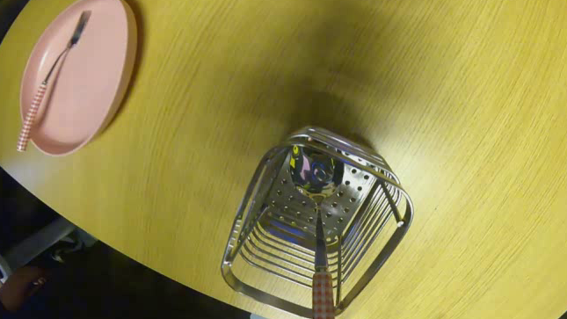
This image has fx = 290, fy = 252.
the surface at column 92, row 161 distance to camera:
27.3 centimetres.
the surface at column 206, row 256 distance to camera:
26.9 centimetres.
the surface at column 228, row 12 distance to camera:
21.1 centimetres.
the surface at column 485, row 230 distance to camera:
20.5 centimetres.
